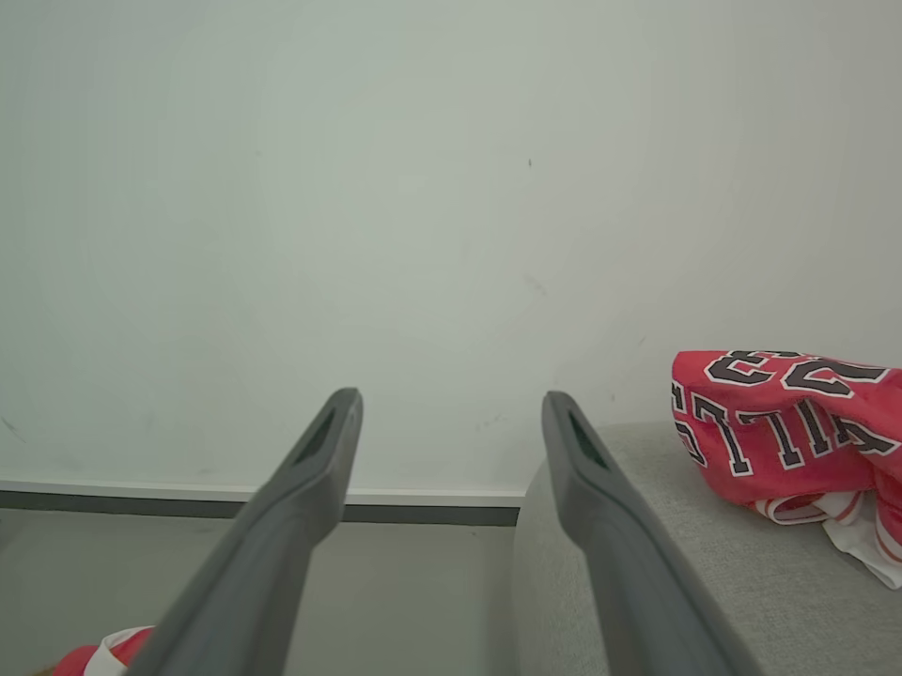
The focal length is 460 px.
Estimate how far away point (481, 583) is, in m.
0.70
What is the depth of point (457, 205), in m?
0.61
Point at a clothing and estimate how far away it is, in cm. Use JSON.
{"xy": [807, 428], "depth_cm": 28.7}
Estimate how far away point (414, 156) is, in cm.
59.3
